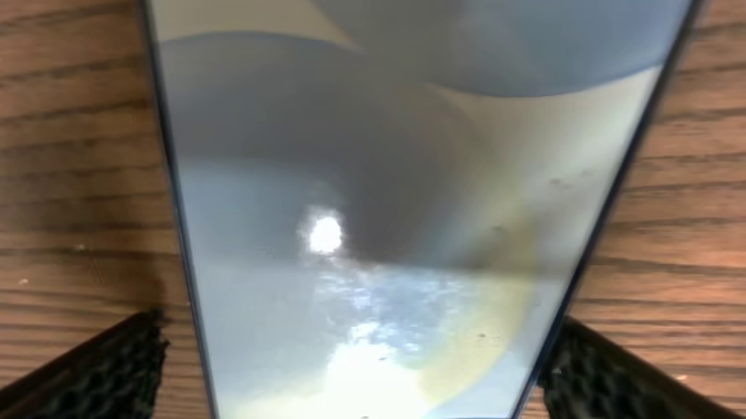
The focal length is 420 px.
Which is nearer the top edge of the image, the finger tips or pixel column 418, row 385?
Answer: The finger tips.
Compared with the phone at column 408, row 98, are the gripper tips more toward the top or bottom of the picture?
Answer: Bottom.
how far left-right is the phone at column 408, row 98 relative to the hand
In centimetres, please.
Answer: 1.3 centimetres to the right.
